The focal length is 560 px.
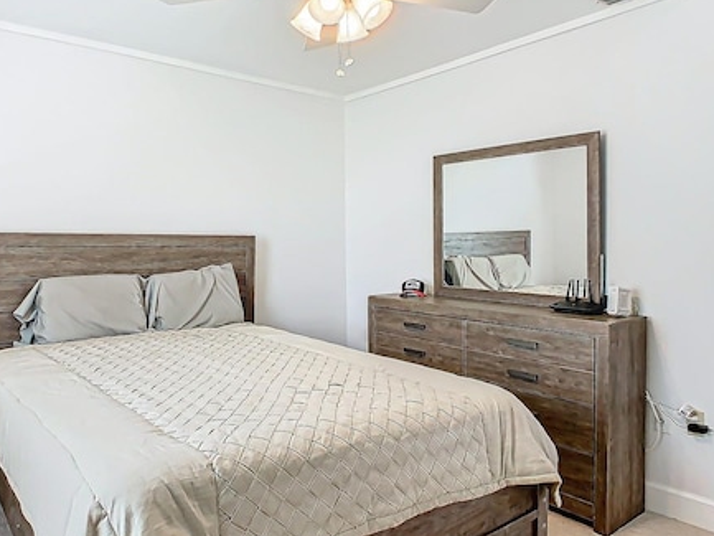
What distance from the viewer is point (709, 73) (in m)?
2.72

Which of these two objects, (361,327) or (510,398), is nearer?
(510,398)

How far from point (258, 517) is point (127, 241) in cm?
239

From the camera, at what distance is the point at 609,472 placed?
8.58ft

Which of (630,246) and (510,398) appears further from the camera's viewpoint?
(630,246)

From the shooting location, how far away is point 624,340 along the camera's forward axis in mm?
2697

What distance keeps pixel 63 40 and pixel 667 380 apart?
3684 millimetres

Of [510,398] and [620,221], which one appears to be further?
[620,221]

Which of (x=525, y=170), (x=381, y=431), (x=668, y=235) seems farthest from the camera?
(x=525, y=170)

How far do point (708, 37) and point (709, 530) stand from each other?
7.31 feet

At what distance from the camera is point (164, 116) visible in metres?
3.55

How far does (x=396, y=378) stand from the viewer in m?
2.13

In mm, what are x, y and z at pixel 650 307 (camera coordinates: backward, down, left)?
(-2895, 193, -1418)

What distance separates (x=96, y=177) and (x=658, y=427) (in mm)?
3323

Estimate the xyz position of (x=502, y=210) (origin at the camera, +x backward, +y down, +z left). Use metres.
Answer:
(-3.52, -0.35, -0.87)

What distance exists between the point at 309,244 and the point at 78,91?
6.46ft

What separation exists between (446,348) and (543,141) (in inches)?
50.8

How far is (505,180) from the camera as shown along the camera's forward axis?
3.49 m

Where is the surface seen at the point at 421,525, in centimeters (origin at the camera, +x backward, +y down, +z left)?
(-174, 79, -19)

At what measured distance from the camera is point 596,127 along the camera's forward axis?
3107mm

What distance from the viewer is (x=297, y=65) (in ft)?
12.2

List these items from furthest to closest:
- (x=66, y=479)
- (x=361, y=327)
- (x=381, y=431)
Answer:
(x=361, y=327)
(x=381, y=431)
(x=66, y=479)

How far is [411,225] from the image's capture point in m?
4.14
